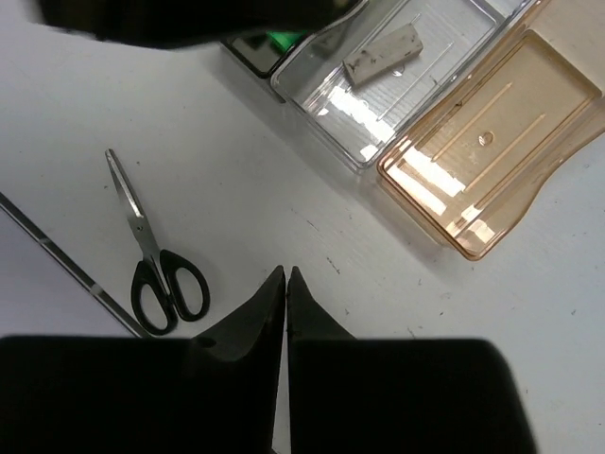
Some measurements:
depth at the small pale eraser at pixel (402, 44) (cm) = 26
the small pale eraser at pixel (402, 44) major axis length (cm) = 6
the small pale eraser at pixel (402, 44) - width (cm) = 2
